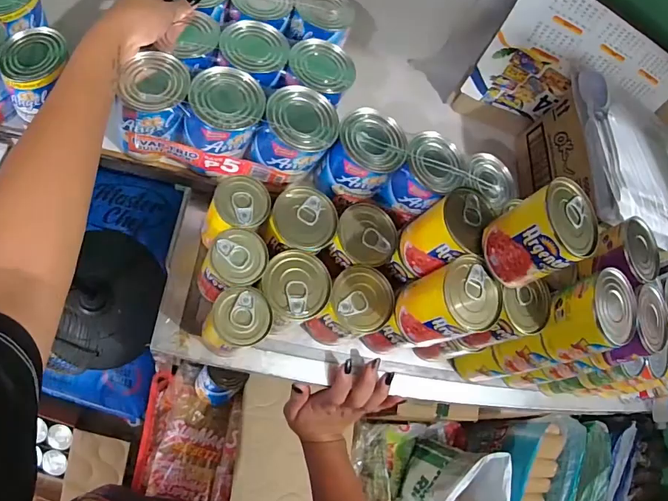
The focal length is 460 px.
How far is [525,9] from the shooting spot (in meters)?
0.46

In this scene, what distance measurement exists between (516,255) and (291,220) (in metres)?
0.21

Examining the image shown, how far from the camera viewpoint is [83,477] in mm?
972

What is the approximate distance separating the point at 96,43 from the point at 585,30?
56.3cm

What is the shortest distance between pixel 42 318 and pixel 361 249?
0.987ft

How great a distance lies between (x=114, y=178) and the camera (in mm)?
1058

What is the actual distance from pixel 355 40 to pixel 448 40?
13.7 cm

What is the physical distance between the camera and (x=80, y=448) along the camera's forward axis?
39.22 inches

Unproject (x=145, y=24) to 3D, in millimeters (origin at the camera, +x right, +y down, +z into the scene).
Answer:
(-165, -212, 355)

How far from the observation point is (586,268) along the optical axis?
0.45 metres

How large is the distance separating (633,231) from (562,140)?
192 millimetres

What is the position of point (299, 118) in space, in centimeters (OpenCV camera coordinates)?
(-3.0, -12.5, 41.8)

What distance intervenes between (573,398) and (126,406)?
982mm

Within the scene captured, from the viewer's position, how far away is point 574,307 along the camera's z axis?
375mm

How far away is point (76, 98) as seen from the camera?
289 millimetres

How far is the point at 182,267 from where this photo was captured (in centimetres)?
46.7

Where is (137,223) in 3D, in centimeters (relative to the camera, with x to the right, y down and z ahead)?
(-49.4, -6.6, 106.8)

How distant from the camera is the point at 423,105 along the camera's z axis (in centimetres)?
62.5
